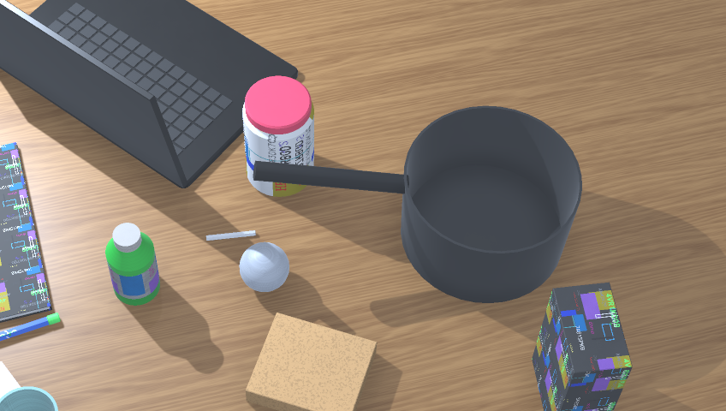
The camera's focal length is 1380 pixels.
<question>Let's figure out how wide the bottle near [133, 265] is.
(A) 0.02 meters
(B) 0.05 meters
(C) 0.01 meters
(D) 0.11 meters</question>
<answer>B</answer>
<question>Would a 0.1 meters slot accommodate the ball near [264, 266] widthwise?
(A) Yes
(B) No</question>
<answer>A</answer>
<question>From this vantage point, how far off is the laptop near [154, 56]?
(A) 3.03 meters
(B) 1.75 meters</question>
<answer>B</answer>
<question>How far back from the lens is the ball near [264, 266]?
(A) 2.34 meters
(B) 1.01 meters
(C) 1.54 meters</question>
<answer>C</answer>
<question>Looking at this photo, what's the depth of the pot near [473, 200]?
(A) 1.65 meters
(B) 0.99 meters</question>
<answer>A</answer>
